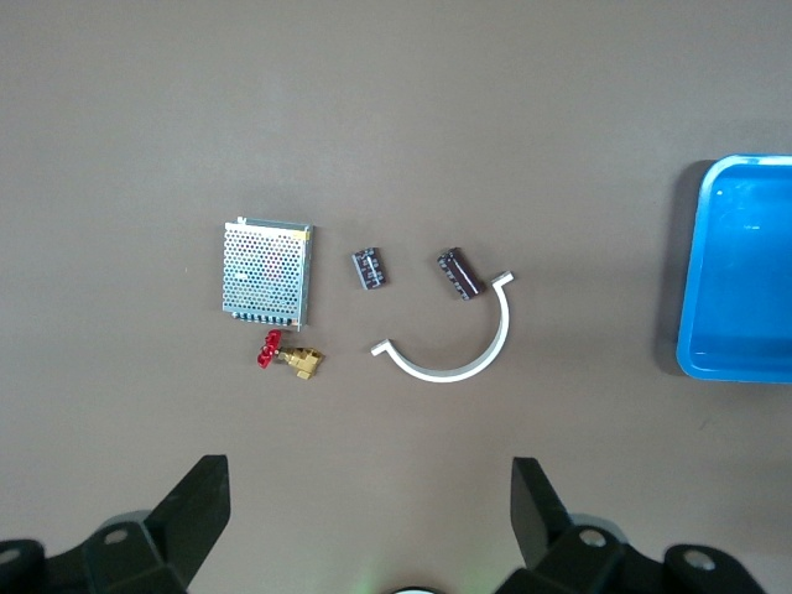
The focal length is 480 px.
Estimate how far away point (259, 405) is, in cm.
65.4
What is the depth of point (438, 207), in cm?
58.9
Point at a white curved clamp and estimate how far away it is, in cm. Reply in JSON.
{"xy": [441, 376], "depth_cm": 61.3}
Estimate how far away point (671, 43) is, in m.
0.538
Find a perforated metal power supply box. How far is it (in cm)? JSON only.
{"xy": [267, 253], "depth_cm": 57.7}
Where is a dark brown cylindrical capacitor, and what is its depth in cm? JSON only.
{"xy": [452, 260], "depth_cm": 58.0}
